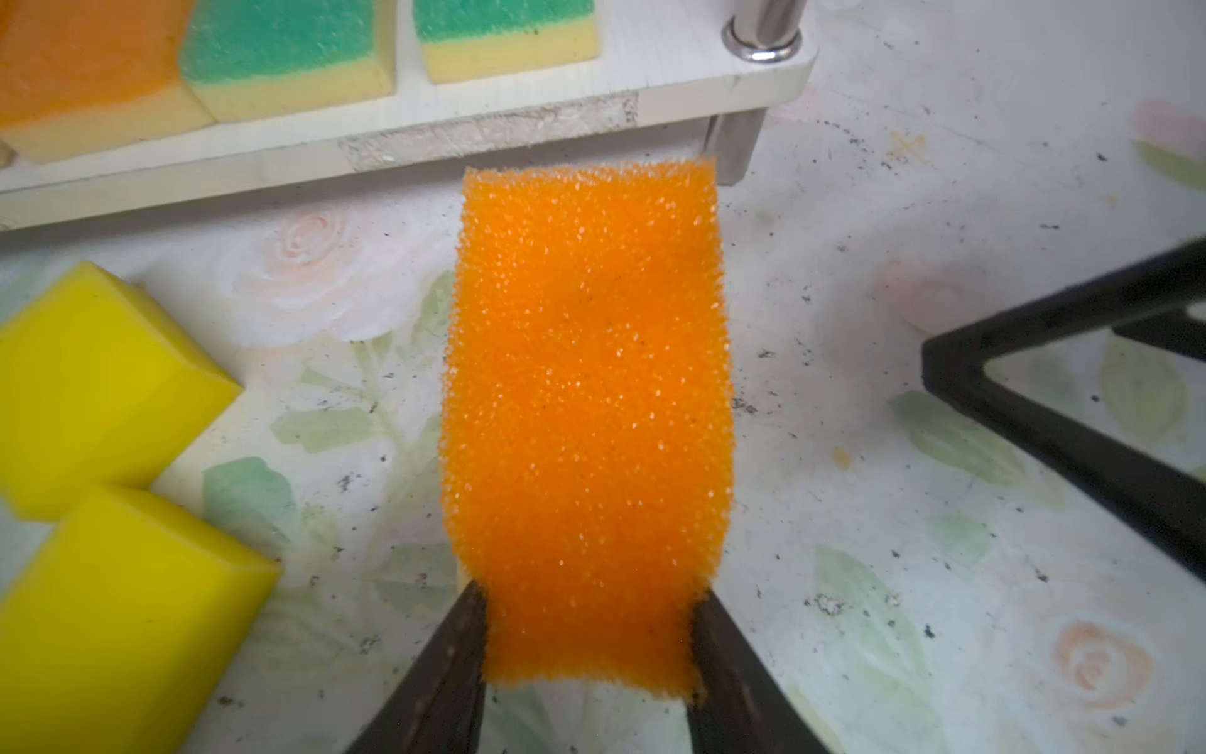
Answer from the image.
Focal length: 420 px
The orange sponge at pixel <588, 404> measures 6.8 centimetres across.
